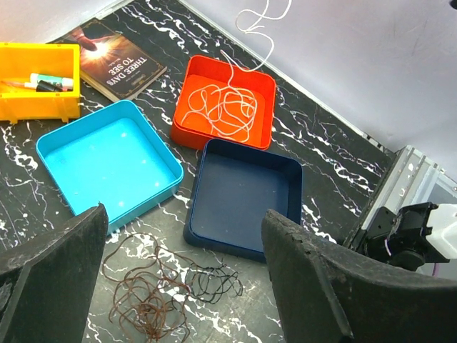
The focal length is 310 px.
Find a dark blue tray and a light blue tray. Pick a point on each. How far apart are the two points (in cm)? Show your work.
Dark blue tray: pixel (248, 181), depth: about 58.7 cm
Light blue tray: pixel (108, 160), depth: about 55.8 cm
Difference in the image plane: about 26.0 cm
Depth difference = 58.7 - 55.8 = 2.9 cm
Straight-line distance = sqrt(difference in the image plane^2 + depth difference^2) = sqrt(26.0^2 + 2.9^2) = 26.2 cm
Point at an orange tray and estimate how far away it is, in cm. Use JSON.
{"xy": [208, 71], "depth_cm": 65.9}
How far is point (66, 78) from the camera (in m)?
0.59
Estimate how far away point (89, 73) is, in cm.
61.5
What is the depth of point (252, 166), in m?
0.60
